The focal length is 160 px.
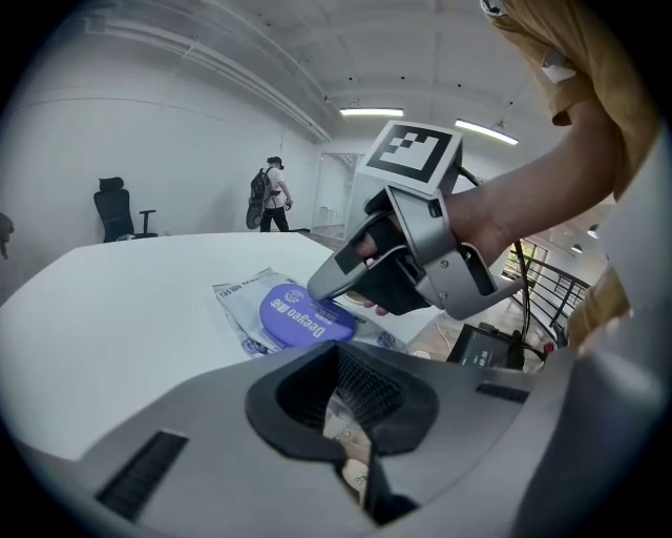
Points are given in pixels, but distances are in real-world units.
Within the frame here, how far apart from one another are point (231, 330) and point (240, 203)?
322.0 cm

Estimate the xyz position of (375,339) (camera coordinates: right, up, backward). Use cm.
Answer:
(4.1, -7.3, -14.8)

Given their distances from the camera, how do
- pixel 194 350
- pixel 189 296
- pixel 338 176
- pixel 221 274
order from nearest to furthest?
pixel 194 350
pixel 189 296
pixel 221 274
pixel 338 176

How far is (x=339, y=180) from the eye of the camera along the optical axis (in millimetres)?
4169

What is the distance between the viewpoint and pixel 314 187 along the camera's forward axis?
181.06 inches

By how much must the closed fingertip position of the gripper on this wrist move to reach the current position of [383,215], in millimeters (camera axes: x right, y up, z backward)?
(33, 95, -13)

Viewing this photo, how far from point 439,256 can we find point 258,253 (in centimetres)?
39.3

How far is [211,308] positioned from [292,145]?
14.311 ft

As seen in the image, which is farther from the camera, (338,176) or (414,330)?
(338,176)

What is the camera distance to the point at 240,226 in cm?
281.4

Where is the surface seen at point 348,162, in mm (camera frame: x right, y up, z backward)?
(385, 2890, -3909)

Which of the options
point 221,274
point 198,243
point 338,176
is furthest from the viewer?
point 338,176

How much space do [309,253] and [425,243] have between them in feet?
1.224

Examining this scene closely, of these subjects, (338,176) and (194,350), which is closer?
(194,350)

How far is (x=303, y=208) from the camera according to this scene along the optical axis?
453.8 centimetres

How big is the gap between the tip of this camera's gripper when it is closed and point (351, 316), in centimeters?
5.6

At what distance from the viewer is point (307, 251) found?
1.507 feet

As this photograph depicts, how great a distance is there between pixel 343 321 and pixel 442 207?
0.132 m

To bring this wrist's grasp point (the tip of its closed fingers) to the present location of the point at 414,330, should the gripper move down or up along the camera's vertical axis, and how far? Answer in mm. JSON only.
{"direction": "down", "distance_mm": 34}

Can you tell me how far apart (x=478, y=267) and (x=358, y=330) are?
0.401 feet

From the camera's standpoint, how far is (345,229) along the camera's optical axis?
4.478 m

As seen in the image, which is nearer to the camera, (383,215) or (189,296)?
(383,215)

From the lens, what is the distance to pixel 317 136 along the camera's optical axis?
349.3 centimetres

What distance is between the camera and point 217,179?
2.029 m

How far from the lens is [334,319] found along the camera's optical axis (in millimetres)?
157

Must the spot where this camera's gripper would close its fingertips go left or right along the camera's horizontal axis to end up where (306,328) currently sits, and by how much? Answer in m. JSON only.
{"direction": "left", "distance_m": 0.035}

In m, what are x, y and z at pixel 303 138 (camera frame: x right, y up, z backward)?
(-0.794, 3.400, -3.474)
